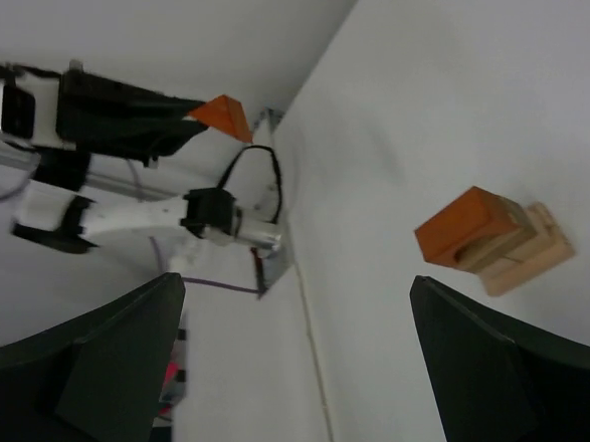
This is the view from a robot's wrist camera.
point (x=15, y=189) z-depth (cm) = 103
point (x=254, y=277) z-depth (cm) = 76
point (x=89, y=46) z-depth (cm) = 79
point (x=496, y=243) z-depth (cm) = 29
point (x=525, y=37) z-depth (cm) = 38
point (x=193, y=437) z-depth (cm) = 84
